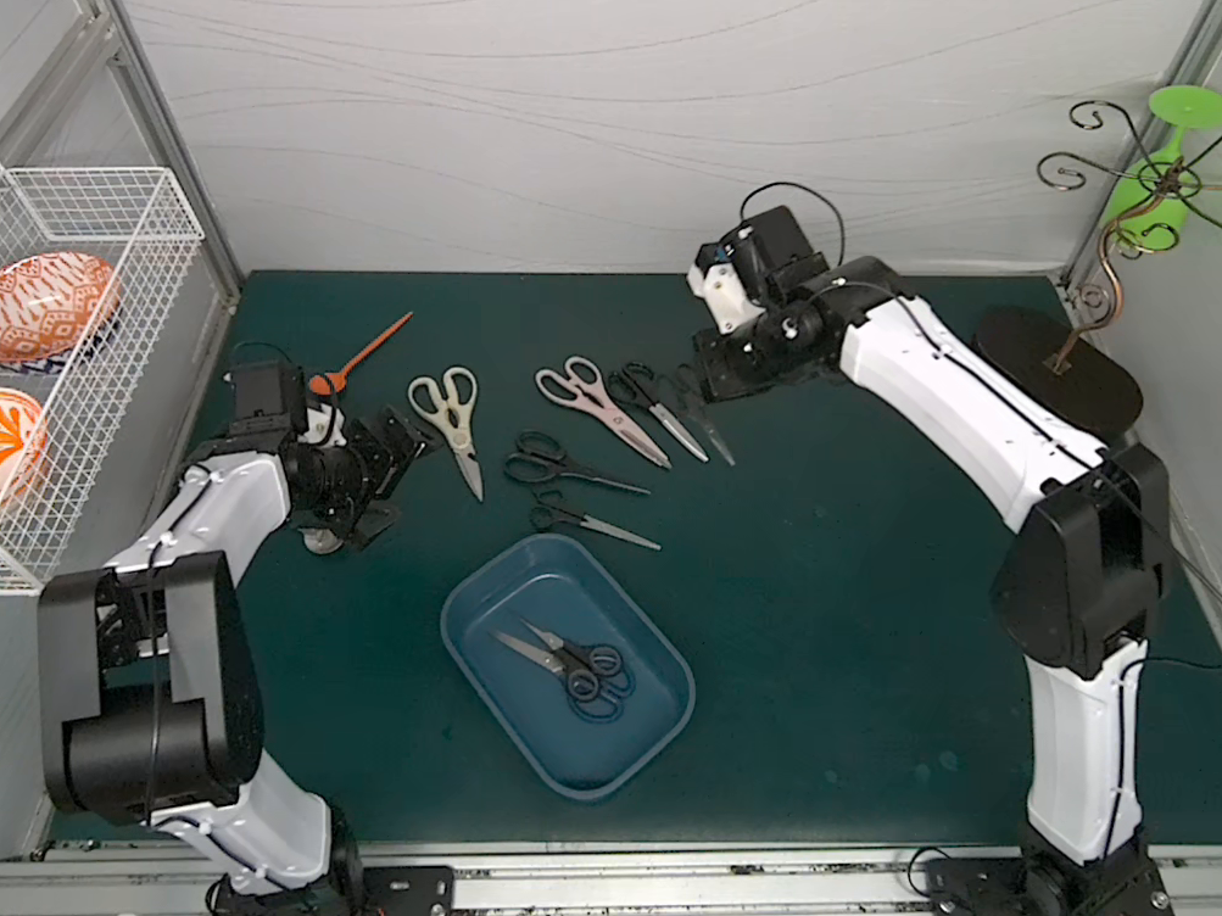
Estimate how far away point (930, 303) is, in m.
0.643
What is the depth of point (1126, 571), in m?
0.551
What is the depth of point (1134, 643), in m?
0.572
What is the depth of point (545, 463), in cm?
104.5
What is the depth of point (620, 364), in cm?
113.1
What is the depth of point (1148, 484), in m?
0.528
